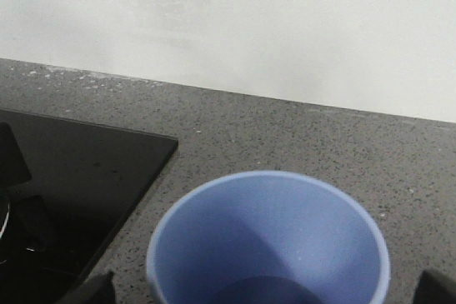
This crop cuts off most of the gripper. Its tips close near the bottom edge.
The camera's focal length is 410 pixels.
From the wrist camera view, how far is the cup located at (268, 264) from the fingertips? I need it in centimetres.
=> 9.1 cm.
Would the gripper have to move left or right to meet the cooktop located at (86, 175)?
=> Left.
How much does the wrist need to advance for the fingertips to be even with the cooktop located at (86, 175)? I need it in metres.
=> 0.208 m.
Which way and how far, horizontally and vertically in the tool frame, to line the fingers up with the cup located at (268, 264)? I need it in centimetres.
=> 0.2 cm left, 3.7 cm down.
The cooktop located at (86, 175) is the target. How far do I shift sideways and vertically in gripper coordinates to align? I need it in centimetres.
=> 14.4 cm left, 3.2 cm down.
